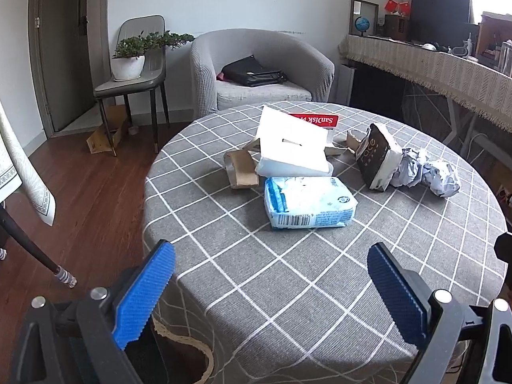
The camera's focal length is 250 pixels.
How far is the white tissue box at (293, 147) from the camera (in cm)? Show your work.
True size: about 6.2 cm
Opposite edges: (293, 116), (294, 176)
Size in the image = sqrt((294 - 293)^2 + (176 - 116)^2) = 60 px
Distance = focal length * true size / size in the image = 250 * 6.2 / 60 = 25.8 cm
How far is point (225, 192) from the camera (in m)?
0.24
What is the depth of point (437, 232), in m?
0.20
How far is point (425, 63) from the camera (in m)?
0.87
